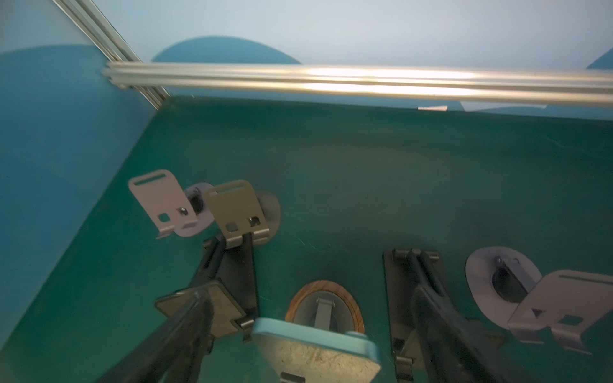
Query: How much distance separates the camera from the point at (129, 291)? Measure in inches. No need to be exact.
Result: 12 in
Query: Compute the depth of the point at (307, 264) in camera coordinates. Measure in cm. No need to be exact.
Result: 29 cm
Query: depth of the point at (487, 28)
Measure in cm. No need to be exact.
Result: 27 cm
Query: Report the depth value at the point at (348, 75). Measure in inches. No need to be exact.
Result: 13 in
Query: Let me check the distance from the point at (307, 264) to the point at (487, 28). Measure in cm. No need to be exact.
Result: 37 cm
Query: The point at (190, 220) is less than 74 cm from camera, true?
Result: yes
